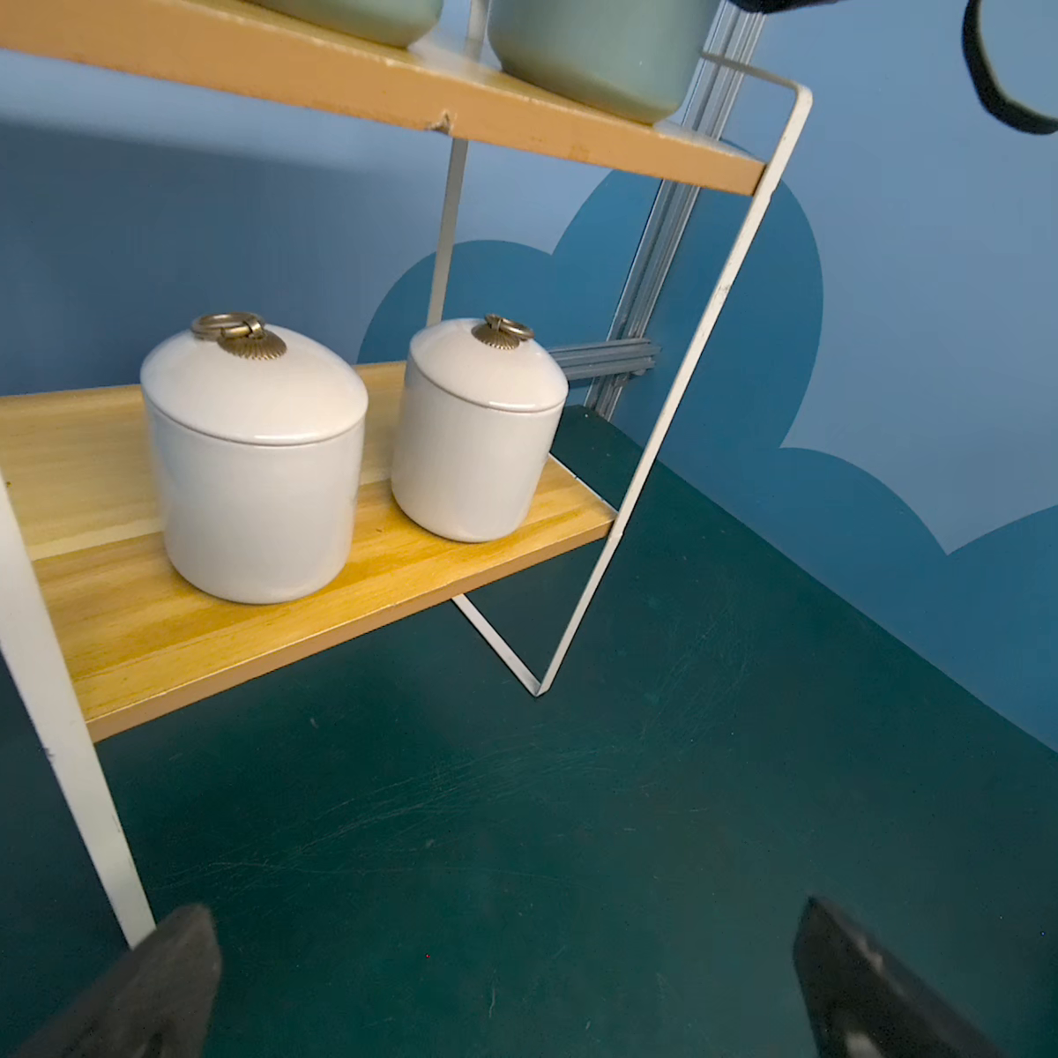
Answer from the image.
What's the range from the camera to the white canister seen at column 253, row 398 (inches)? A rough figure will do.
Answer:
7
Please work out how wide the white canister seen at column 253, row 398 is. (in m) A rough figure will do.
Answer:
0.07
